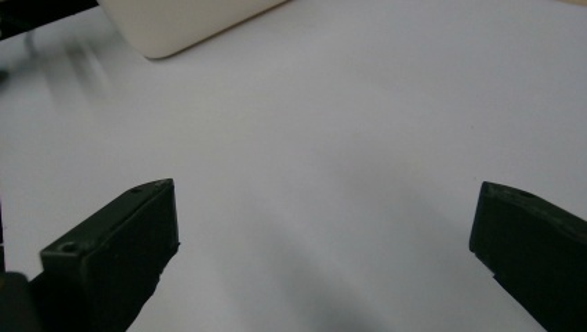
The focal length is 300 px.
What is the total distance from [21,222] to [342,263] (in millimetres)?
234

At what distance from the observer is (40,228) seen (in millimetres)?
212

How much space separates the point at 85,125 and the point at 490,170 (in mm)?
336

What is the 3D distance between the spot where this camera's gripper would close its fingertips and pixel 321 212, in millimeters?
71

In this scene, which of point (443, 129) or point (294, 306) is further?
point (443, 129)

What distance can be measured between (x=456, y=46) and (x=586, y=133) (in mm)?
126

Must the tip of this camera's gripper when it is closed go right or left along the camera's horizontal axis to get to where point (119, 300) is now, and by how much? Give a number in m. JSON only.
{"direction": "left", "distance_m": 0.045}

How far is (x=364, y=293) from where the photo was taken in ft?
0.48

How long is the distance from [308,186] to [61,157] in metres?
0.22

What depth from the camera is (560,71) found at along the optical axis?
22.2 cm

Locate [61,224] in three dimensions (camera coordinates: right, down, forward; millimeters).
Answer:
(-163, 42, 211)

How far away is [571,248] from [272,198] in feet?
0.49

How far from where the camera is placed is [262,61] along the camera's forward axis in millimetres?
307

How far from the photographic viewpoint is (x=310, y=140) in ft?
0.72

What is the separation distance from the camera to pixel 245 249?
17.3 centimetres

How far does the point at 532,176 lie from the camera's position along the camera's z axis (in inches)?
6.68

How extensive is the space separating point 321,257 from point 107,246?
0.393ft

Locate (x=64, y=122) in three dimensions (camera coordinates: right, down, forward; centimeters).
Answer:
(-22.6, -4.3, 29.5)

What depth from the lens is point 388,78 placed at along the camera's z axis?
25.3 centimetres

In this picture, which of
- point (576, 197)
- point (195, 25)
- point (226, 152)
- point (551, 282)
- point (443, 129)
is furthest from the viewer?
point (195, 25)

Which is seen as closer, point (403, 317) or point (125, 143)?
point (403, 317)

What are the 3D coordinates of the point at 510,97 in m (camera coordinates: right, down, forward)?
(0.154, -0.049, 0.212)

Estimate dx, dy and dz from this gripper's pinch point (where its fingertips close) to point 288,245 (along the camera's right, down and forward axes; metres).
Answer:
(-0.011, 0.039, 0.058)

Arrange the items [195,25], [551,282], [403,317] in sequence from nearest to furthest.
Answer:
[551,282] → [403,317] → [195,25]

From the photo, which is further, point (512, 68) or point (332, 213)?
point (512, 68)

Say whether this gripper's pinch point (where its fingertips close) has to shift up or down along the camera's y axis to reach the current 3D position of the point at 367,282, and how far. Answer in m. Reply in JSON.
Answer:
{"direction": "down", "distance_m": 0.052}

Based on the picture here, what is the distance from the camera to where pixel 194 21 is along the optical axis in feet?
1.08
